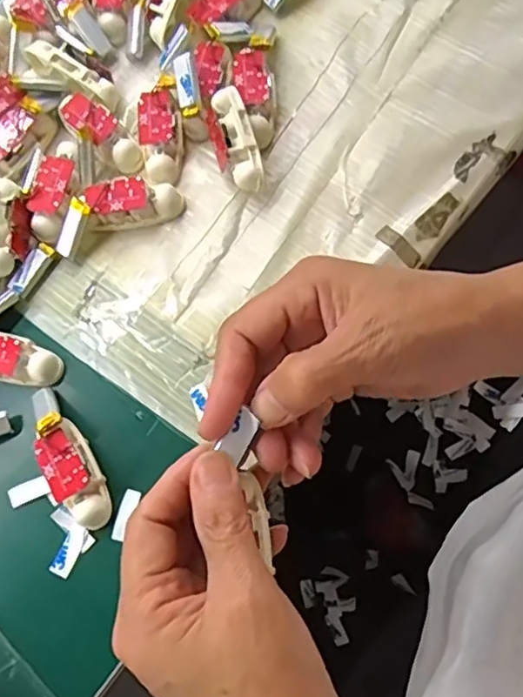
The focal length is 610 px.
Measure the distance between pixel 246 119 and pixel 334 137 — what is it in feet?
0.183

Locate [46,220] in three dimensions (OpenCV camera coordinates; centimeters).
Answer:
(-12.7, -7.5, 36.5)

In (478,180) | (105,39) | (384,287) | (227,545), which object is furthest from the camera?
(105,39)

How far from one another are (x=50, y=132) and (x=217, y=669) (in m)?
0.331

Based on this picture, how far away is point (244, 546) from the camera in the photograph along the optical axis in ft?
0.739

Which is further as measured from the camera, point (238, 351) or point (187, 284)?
point (187, 284)

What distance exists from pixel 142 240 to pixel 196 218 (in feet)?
0.114

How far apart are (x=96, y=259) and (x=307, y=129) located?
0.151m

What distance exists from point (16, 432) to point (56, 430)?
1.53 inches

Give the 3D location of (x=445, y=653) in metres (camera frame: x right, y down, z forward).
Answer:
(0.117, 0.194, 0.379)

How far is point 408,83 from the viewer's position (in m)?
0.379

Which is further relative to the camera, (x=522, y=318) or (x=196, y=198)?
(x=196, y=198)

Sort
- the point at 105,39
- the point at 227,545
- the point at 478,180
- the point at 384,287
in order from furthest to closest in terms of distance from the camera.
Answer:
the point at 105,39, the point at 478,180, the point at 384,287, the point at 227,545

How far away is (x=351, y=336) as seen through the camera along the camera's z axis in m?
0.236

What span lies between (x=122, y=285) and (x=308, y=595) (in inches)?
11.40

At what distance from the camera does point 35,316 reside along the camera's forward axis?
1.190 feet

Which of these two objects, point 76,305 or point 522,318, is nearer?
point 522,318

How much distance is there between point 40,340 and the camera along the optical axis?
0.358 metres

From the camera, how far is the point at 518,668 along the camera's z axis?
325 millimetres

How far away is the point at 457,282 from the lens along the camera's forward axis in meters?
0.258

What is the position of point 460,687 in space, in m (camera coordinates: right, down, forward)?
(0.118, 0.201, 0.352)

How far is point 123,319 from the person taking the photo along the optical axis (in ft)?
1.169

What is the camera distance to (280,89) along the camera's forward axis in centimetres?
38.7
